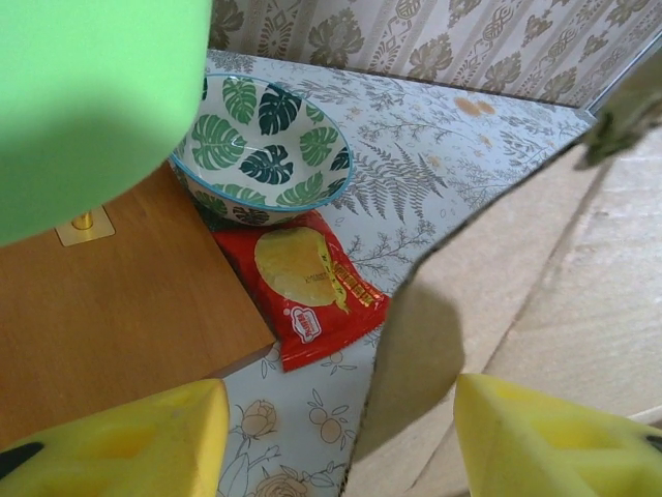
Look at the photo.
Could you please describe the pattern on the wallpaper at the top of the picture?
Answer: The wallpaper has vertical stripes with ornate, leafy floral motifs.
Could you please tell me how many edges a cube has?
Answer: Twelve edges
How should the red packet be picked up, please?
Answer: Gently, without crushing its contents.
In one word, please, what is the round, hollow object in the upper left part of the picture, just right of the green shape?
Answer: Bowl
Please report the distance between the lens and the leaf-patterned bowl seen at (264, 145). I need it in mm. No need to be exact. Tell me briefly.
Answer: It's 304 millimeters away.
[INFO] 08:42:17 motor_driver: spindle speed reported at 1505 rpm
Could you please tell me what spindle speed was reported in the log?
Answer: The reported spindle speed was 1505 rpm.
